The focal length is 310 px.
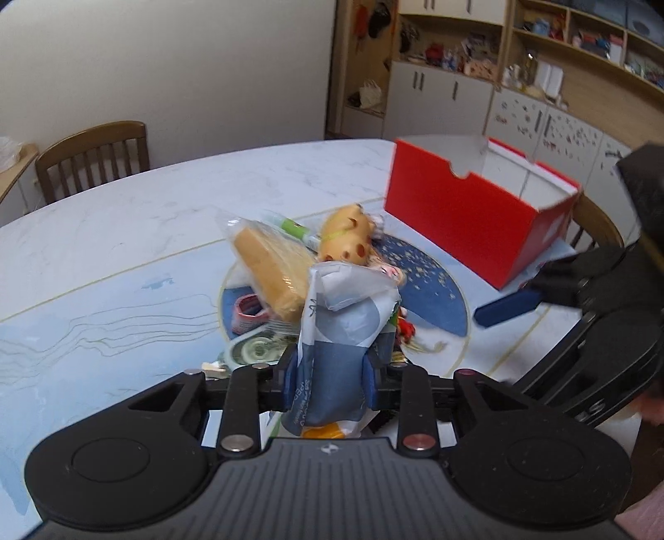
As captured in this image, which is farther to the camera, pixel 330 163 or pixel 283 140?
pixel 283 140

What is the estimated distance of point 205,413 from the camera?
86mm

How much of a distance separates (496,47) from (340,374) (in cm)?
272.5

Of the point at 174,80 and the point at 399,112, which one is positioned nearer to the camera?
the point at 174,80

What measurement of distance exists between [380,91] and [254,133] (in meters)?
1.976

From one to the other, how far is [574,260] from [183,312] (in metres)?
0.335

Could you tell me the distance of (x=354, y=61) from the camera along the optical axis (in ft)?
8.733

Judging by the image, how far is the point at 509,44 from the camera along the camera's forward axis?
4.556ft

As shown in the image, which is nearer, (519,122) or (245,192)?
(245,192)

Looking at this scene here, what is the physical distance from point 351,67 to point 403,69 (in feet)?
2.635

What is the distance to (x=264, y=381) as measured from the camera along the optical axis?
0.334ft

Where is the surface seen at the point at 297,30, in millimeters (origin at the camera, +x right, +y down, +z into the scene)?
(-134, -1064, 1025)

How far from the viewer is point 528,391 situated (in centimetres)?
11.0

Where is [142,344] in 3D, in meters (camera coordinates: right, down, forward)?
(-0.164, 0.060, 0.234)

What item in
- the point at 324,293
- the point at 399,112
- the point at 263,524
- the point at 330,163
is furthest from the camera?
the point at 399,112

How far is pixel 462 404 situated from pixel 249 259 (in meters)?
0.210

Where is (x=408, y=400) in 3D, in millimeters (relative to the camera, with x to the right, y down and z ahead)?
(22, 34, 78)

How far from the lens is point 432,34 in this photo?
2038mm

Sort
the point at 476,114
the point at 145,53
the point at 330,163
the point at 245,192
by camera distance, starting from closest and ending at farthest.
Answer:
the point at 245,192 → the point at 330,163 → the point at 145,53 → the point at 476,114

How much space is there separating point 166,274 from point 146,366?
0.388ft

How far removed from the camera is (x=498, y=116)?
5.541 ft

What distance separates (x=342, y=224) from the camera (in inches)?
11.31

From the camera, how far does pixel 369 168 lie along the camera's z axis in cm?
57.0
